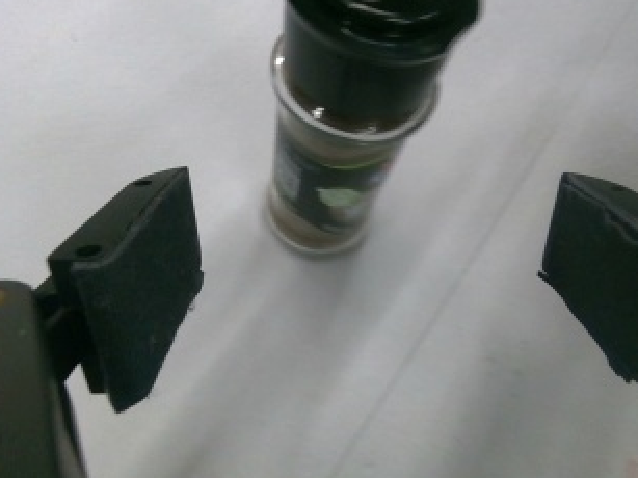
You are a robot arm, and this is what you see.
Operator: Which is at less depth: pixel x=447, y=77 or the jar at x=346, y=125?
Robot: the jar at x=346, y=125
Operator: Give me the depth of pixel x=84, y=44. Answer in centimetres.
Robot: 20.1 cm
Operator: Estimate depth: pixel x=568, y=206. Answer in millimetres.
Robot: 92 mm
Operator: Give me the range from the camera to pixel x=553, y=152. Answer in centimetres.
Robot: 21.3 cm
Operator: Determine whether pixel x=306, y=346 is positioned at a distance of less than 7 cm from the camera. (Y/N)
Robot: N
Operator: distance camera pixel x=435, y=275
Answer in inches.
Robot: 7.0 in
